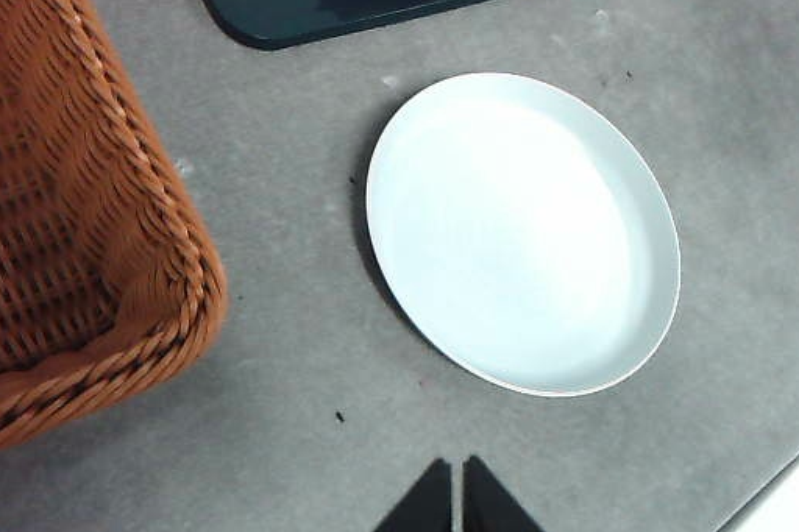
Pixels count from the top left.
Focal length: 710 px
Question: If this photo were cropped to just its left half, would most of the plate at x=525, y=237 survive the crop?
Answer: No

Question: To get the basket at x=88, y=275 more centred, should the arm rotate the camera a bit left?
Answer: Yes

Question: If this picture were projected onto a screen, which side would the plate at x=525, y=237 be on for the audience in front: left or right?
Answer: Right

